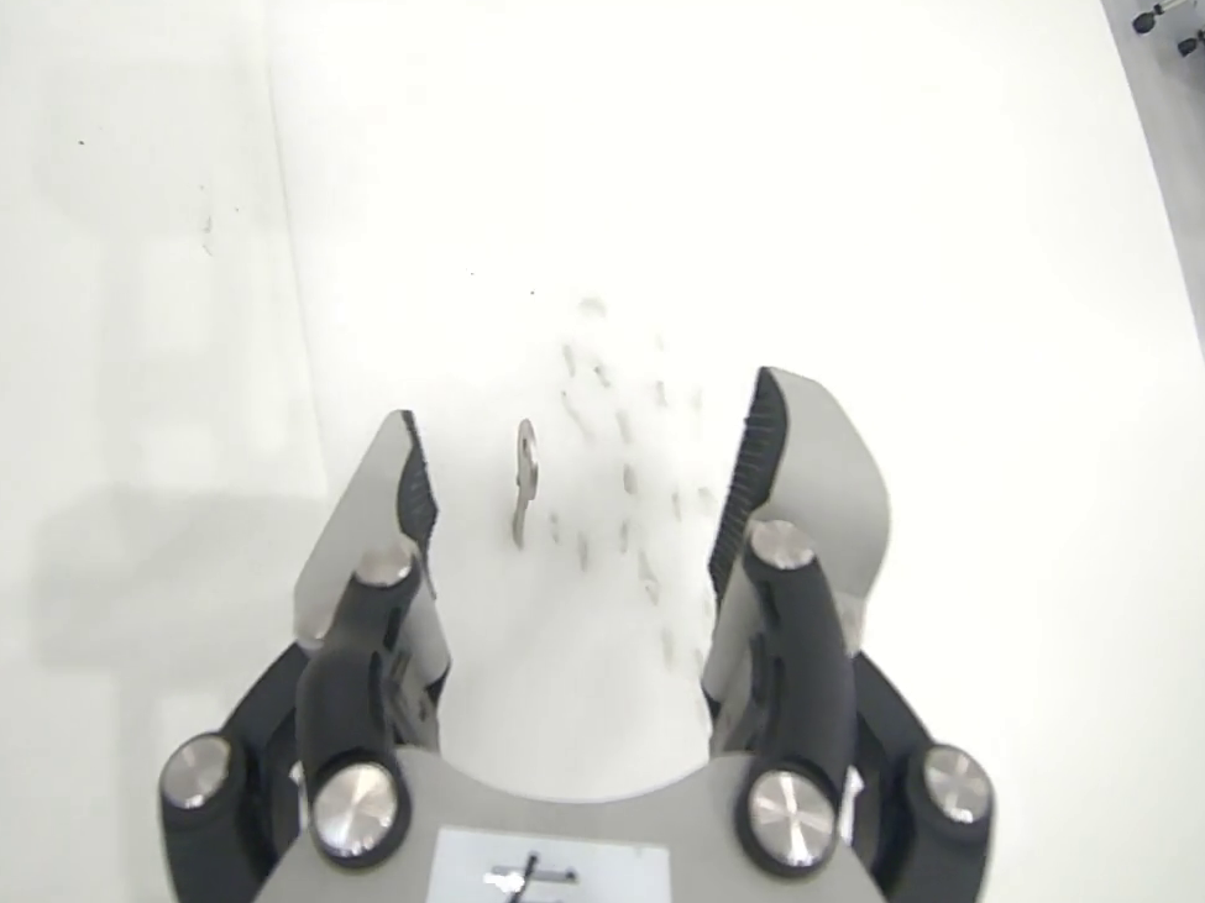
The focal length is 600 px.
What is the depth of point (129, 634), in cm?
12.2
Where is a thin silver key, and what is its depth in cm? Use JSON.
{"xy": [524, 486], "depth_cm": 15.3}
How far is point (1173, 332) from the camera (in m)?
0.269
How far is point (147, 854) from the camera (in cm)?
11.6
